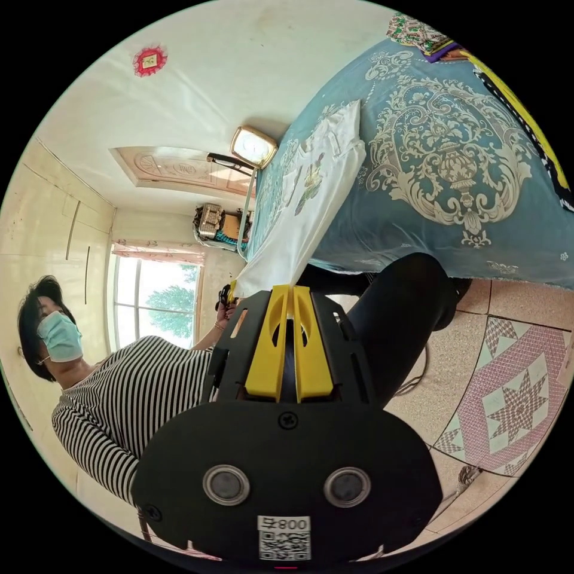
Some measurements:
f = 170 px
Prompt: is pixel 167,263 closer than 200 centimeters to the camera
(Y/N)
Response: N.

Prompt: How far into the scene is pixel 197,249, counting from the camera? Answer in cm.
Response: About 358.5 centimeters.

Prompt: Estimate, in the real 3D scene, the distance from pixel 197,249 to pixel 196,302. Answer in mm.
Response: About 1327 millimeters.

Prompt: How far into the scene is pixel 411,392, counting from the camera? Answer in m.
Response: About 0.685 meters.

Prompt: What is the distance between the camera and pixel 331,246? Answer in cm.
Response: About 54.9 centimeters.

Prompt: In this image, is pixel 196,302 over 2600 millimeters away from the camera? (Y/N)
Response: Y.

